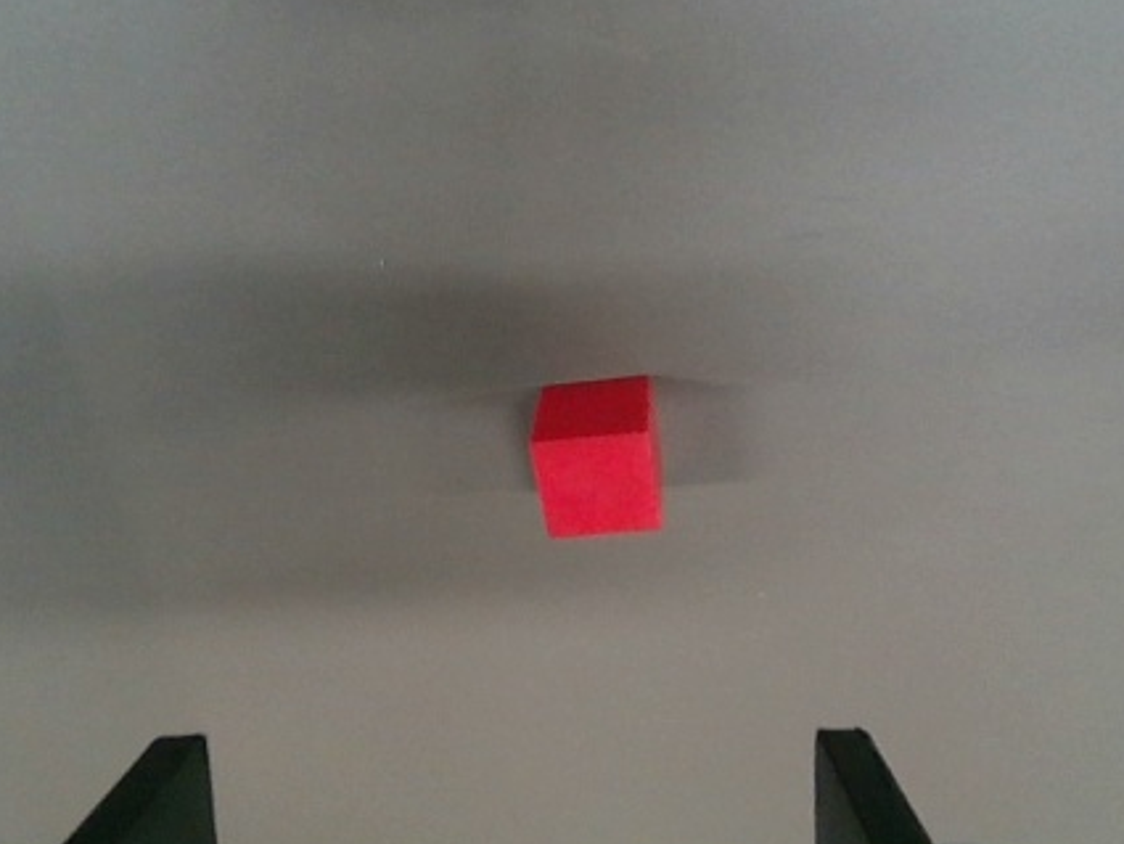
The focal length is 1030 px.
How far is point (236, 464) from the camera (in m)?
0.354
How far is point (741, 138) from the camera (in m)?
0.289
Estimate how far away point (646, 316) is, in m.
0.317
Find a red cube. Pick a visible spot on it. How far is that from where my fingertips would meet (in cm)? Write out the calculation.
Where the fingertips would meet: at (515, 747), depth ~ 16.4 cm
Red cube: at (596, 429), depth ~ 30.2 cm
Ahead = object depth - fingertip depth = 30.2 - 16.4 = 13.8 cm
Right of the fingertips ~ 1.5 cm
Down from the fingertips ~ -4.3 cm
Straight-line distance = sqrt(ahead**2 + right**2 + down**2) = sqrt(13.8**2 + 1.5**2 + (-4.3)**2) = 14.5 cm
